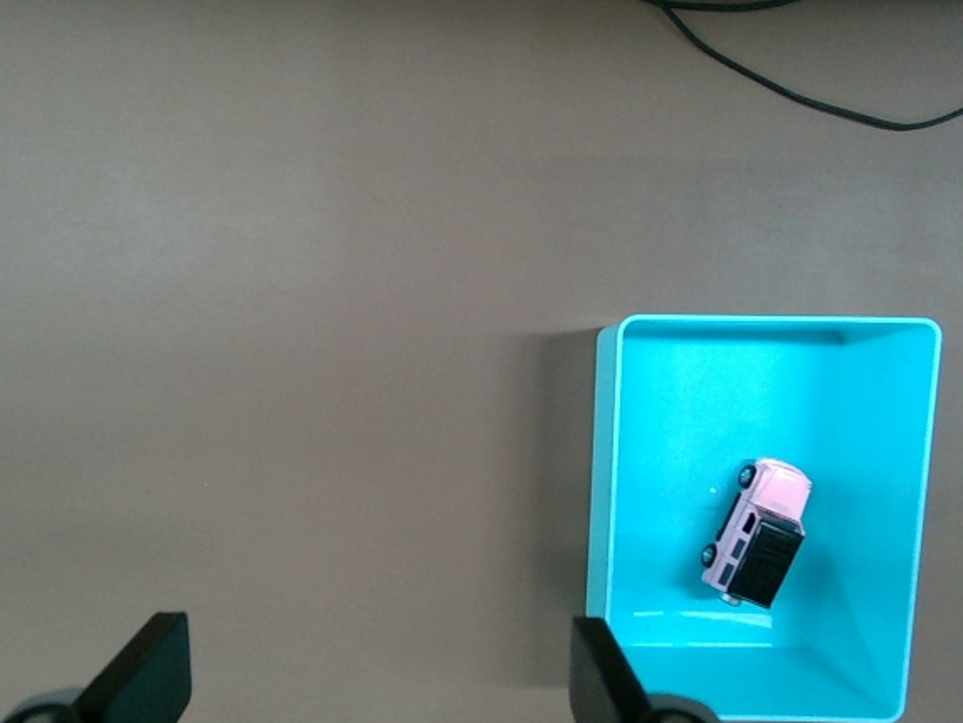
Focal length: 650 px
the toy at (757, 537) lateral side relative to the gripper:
right
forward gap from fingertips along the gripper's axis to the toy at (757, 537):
13.4 inches
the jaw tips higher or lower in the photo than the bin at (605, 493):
lower
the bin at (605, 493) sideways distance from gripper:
right by 5.5 inches
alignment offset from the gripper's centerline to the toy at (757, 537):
right by 10.8 inches, then down by 3.7 inches
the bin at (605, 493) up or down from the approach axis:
down
